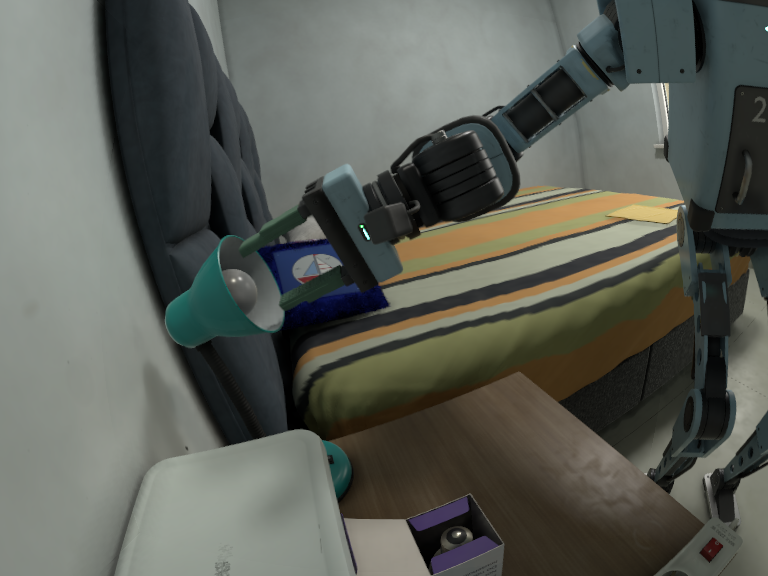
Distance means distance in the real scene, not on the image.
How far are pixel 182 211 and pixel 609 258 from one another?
1026 millimetres

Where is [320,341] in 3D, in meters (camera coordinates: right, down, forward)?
(-0.142, 0.119, 0.792)

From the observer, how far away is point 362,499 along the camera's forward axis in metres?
0.40

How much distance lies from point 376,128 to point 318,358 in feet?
7.25

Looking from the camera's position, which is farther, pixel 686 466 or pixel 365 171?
pixel 365 171

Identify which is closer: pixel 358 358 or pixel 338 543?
pixel 338 543

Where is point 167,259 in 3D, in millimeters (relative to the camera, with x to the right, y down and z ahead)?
(-289, -38, 422)

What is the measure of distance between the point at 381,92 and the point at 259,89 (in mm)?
892

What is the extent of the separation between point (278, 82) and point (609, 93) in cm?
273.3

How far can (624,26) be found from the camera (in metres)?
0.28

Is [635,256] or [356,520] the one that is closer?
[356,520]

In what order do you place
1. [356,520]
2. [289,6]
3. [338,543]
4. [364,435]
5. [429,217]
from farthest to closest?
[289,6], [364,435], [429,217], [356,520], [338,543]

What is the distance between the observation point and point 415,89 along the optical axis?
2.47 metres

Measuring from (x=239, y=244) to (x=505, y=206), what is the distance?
1.81 metres

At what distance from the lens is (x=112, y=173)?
0.35 meters

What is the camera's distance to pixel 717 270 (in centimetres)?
49.2

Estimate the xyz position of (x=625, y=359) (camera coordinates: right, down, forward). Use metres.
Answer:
(0.700, 0.207, 0.873)

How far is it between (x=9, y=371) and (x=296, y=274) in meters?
0.73

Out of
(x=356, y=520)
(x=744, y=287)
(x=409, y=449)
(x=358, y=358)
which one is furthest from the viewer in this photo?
(x=744, y=287)

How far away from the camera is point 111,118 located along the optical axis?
357 mm

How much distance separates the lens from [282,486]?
0.24 meters

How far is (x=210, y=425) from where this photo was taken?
0.49 metres

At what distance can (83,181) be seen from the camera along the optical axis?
0.28 m
